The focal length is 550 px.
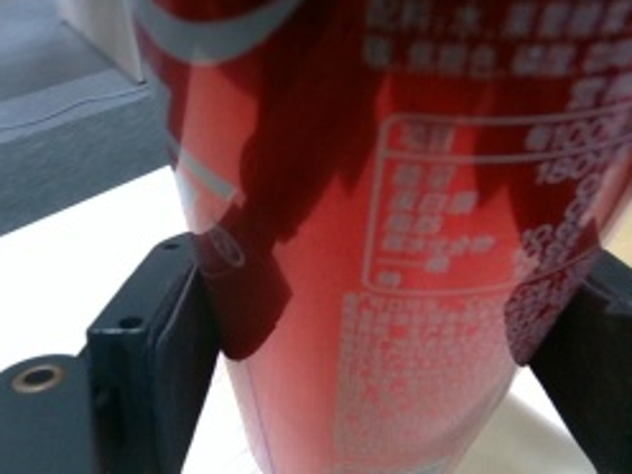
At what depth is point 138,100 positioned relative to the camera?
1628 millimetres

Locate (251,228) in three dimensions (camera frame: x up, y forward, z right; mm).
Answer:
(1, 61, -7)

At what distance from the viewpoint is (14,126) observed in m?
1.500

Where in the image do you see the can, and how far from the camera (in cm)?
(401, 205), 5.2 cm

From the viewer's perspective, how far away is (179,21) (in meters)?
0.048

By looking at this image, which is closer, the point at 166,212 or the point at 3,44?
the point at 166,212

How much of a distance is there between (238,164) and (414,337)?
29 mm

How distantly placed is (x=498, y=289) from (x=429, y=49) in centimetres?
3.1

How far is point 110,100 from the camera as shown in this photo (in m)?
1.618

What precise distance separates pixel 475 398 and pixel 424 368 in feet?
0.049

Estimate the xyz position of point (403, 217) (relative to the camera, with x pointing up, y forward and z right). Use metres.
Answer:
(0.002, 0.053, 0.009)

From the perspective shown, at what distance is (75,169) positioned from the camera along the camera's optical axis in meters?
1.392

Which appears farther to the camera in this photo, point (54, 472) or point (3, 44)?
point (3, 44)

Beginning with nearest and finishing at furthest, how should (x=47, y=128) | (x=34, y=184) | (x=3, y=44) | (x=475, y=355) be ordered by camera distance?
(x=475, y=355) < (x=34, y=184) < (x=47, y=128) < (x=3, y=44)

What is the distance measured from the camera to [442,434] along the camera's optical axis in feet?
0.275

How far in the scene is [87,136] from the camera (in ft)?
4.886

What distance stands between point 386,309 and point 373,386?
0.051 feet

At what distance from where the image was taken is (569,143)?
48mm
